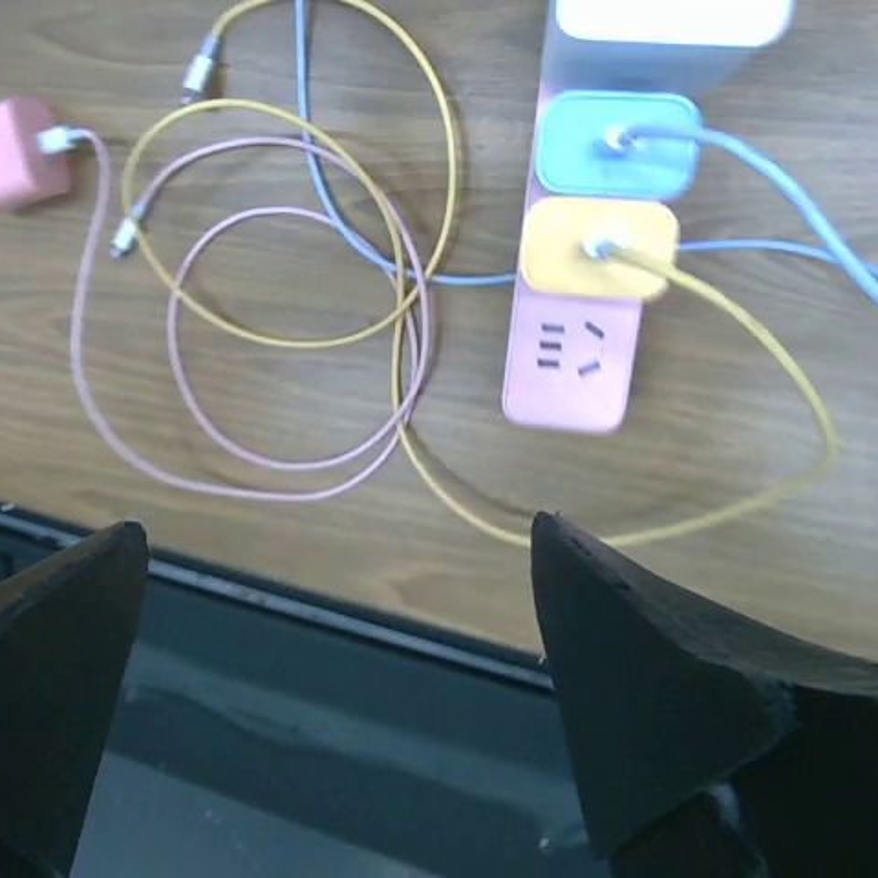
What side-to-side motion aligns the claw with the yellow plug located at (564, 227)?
Just about 63 millimetres to the right.

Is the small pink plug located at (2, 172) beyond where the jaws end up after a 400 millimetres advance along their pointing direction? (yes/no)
no

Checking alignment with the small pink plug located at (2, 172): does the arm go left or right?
The answer is left.

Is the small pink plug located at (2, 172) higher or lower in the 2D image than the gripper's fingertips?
The small pink plug located at (2, 172) is higher in the 2D image.

